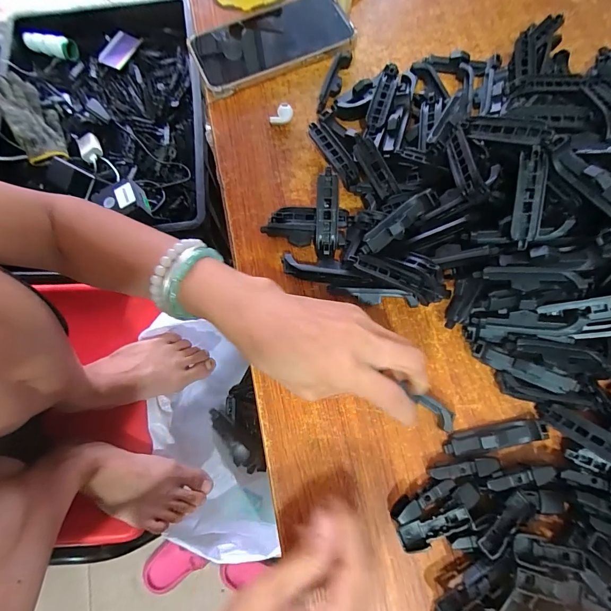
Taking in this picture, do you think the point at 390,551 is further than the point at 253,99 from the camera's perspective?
No

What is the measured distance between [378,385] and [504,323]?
139mm

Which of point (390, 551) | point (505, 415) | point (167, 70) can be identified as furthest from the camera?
point (167, 70)

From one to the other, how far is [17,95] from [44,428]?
70.8 cm

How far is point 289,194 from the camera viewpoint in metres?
0.339

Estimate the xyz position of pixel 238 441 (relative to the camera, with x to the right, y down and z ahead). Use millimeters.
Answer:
(-70, 140, 368)

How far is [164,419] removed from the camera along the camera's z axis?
47.9 centimetres

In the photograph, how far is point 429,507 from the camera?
0.258 metres

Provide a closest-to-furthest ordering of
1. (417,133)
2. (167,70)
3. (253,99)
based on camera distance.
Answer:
(417,133) → (253,99) → (167,70)

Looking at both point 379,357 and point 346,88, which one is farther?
point 346,88

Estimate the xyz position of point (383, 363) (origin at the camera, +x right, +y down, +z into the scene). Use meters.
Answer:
(0.048, 0.036, 0.220)

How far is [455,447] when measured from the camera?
0.268m

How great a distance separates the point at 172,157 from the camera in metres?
0.732

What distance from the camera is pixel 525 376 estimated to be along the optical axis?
0.908ft

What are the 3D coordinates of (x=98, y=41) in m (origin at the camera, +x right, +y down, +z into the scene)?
(-0.498, -0.637, 0.855)

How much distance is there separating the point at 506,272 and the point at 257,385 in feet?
0.697

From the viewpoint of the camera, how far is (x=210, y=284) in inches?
9.72

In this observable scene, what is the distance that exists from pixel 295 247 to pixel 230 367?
1.365ft

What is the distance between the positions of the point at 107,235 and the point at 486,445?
1.071 ft

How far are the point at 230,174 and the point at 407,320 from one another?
0.706 ft

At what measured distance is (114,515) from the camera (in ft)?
1.383

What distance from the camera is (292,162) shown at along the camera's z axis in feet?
1.138

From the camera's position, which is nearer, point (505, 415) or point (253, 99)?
point (505, 415)
